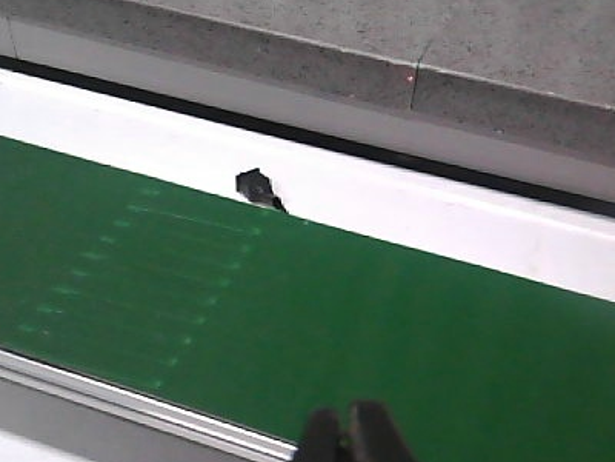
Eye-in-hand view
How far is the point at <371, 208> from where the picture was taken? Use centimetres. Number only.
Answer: 57.3
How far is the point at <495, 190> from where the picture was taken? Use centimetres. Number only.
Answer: 60.2
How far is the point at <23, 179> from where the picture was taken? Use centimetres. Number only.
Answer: 46.5
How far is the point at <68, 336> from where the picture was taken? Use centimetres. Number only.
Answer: 37.0
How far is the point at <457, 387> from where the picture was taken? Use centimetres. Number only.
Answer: 35.8
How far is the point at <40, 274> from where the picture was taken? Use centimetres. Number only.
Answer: 40.2
